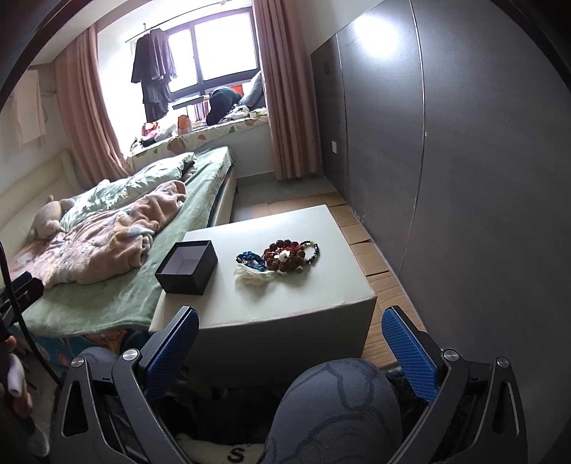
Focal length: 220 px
(1) What's the range from the camera to pixel (136, 91)?
Solution: 1.707 metres
(2) How far into the scene is the dark grey panelled wall located at (464, 178), counting from the camera?
Solution: 0.422 metres
(3) In three-dimensional space, how far apart are the dark grey panelled wall located at (464, 178) and pixel (136, 91)?
Solution: 3.185 metres
(4) The pale grey cube table located at (271, 311): less than 0.8 metres from camera? Return a boolean.
Solution: true
